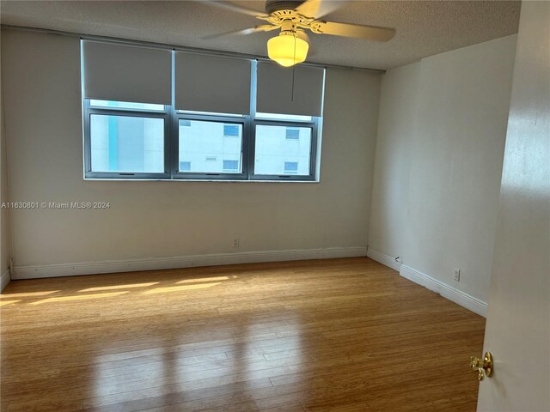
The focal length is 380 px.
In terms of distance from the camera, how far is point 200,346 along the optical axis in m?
2.72

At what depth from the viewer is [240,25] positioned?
3236 millimetres

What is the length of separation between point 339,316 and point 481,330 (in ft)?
3.77

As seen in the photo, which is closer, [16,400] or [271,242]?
[16,400]

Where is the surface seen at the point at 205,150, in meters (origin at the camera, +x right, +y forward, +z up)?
(-0.81, 4.48, 0.65)

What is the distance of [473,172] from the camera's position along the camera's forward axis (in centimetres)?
356

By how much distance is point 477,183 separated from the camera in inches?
139

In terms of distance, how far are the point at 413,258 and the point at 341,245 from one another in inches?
43.2

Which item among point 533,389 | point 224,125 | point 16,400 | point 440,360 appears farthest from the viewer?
point 224,125

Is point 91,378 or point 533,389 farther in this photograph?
point 91,378

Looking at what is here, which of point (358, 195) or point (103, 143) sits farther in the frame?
point (358, 195)

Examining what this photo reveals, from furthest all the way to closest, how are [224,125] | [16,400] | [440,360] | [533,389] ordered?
[224,125] → [440,360] → [16,400] → [533,389]

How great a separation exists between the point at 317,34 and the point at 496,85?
5.28ft

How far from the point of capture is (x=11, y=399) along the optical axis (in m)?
2.09

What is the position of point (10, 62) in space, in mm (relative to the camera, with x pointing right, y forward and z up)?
(-2475, 3596, 1348)

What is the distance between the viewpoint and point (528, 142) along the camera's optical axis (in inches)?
32.8

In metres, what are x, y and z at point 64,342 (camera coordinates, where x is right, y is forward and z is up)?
(-1.49, 2.72, -0.96)

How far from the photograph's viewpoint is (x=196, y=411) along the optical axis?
80.5 inches

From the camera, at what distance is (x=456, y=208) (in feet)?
12.3

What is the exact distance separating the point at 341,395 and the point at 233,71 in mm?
3495

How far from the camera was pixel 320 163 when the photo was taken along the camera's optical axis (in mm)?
4938

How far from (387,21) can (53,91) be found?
124 inches

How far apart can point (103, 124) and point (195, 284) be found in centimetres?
194
